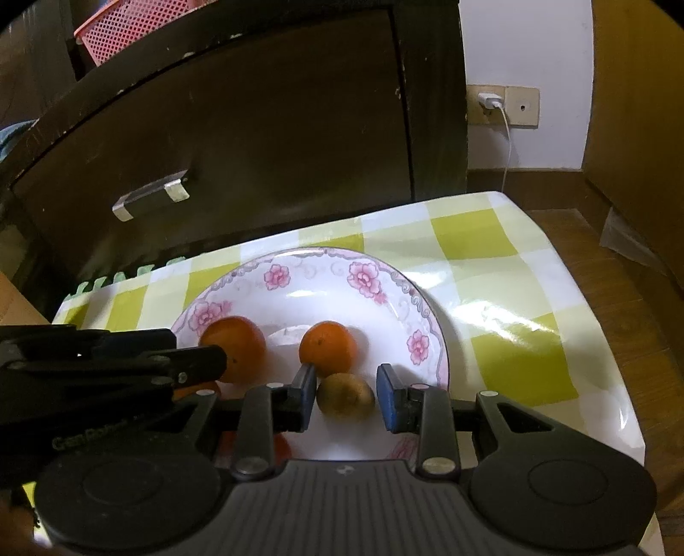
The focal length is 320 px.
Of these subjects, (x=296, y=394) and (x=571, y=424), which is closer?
(x=296, y=394)

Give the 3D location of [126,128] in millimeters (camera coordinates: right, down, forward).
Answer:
(-187, -144, 196)

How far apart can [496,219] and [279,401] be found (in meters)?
0.22

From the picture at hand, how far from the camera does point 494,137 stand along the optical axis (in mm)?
573

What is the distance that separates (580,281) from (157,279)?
2.412 ft

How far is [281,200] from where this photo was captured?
0.868ft

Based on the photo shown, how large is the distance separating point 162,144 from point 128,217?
3.22 inches

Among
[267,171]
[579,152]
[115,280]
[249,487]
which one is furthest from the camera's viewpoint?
[579,152]

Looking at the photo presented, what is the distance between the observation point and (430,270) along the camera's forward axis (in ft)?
0.69

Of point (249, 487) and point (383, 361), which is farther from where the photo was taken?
point (383, 361)

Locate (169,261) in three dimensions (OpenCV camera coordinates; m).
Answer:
(-0.191, -0.039, 0.309)

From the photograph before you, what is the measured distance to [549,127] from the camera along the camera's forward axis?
1.753 ft

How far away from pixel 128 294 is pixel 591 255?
2.804 ft

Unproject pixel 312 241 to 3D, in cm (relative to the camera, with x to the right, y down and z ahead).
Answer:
(-2.7, -4.8, 26.8)

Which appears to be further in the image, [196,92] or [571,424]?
[196,92]

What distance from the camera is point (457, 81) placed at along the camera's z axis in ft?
0.59

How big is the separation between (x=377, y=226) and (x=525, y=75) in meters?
0.56

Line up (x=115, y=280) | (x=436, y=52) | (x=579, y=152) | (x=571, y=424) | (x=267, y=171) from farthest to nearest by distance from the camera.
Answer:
1. (x=579, y=152)
2. (x=115, y=280)
3. (x=267, y=171)
4. (x=436, y=52)
5. (x=571, y=424)

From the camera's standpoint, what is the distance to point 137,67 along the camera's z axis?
0.16 m

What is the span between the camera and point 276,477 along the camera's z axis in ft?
0.18

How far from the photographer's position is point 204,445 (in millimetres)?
68

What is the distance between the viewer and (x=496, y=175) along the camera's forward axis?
63.8cm

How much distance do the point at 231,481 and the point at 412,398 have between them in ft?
0.22
